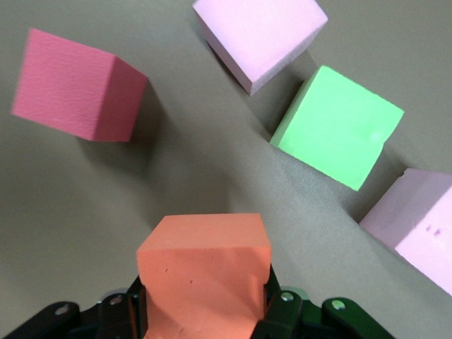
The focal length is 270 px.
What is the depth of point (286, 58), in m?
0.181
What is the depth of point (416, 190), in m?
0.198
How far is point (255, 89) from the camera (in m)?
0.210
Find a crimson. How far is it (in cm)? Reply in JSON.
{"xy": [71, 85], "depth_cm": 18.0}
